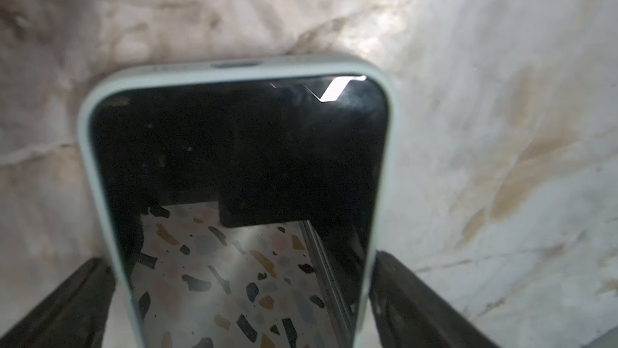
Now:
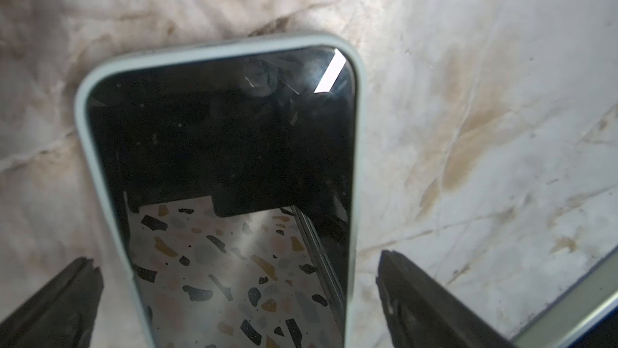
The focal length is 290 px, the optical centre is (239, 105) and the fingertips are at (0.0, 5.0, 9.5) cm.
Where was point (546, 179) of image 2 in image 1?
[605, 217]
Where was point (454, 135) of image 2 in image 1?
[512, 162]
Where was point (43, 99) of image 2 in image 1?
[68, 89]
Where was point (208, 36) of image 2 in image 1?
[254, 33]
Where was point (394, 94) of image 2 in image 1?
[452, 112]
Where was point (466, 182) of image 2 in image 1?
[516, 213]
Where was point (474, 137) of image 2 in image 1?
[534, 166]
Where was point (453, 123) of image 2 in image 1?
[513, 148]
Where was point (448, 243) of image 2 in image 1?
[486, 275]
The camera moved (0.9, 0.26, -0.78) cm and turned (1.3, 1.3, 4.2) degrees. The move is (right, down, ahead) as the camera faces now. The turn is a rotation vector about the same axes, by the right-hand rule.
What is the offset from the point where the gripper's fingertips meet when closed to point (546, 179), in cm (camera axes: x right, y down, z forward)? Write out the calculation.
In image 1: (605, 217)
Lens distortion: small
With the camera's turn undone = (605, 217) rotated by (-1.3, -1.3, -4.2) degrees = (598, 195)
Parallax in x = 598 - 546 = 52 px
Pixels from centre = 598 - 239 = 359 px
Depth = (focal length * move right - pixels from centre * move ahead) / parallax = (290 * 0.9 - 359 * (-0.78)) / 52 = (261 - (-280.02)) / 52 = 541.02 / 52 = 10.4 cm
Right of the camera: about 11.1 cm
Down from the camera: about 2.5 cm
Offset = (right, down, depth) - fingertips = (11.1, 2.5, 10.4) - (0.0, 5.0, 9.5) = (11.1, -2.5, 0.9) cm
Between the fingers? no
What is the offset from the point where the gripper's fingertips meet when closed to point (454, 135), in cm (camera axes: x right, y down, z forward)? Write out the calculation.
In image 1: (512, 162)
Lens distortion: small
With the camera's turn undone = (512, 162) rotated by (-1.3, -1.3, -4.2) degrees = (504, 148)
Parallax in x = 504 - 454 = 50 px
Pixels from centre = 504 - 239 = 265 px
Depth = (focal length * move right - pixels from centre * move ahead) / parallax = (290 * 0.9 - 265 * (-0.78)) / 50 = (261 - (-206.7)) / 50 = 467.7 / 50 = 9.4 cm
Right of the camera = (x - centre x) * depth / focal length = (454 - 239) * 9.4 / 290 = 7.0 cm
Down from the camera = (y - centre y) * depth / focal length = (135 - 105) * 9.4 / 290 = 1.0 cm
Offset = (right, down, depth) - fingertips = (7.0, 1.0, 9.4) - (0.0, 5.0, 9.5) = (7.0, -4.0, -0.1) cm
Between the fingers? no
